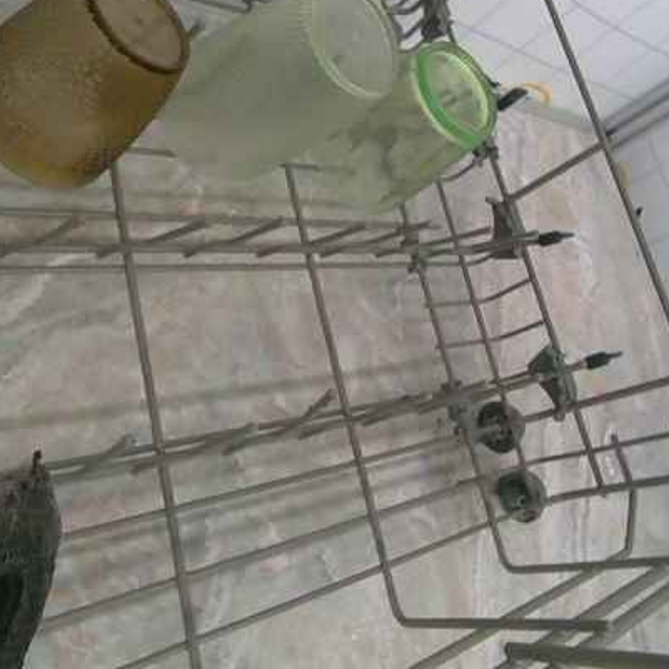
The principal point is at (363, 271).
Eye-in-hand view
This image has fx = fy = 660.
Prompt: Using a camera-centered coordinate system with x right, y down, z forward, where is the amber-brown tumbler, in centimeters?
Response: (-11.8, -7.3, 25.5)

